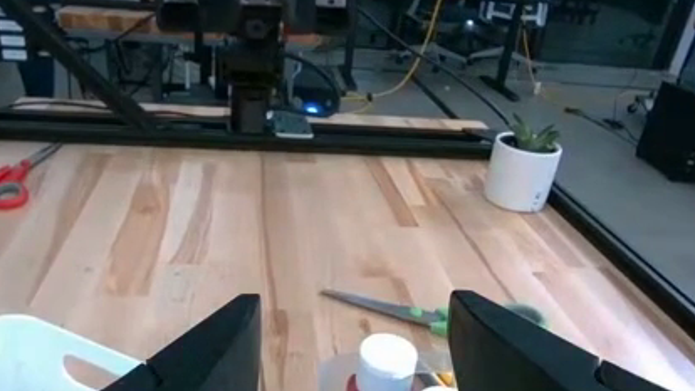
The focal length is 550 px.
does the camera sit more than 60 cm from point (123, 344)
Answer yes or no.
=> No
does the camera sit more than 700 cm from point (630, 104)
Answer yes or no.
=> No
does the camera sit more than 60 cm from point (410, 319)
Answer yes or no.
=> No
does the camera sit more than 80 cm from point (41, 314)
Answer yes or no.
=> No
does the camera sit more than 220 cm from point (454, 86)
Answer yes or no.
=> Yes
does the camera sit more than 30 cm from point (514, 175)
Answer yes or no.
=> Yes
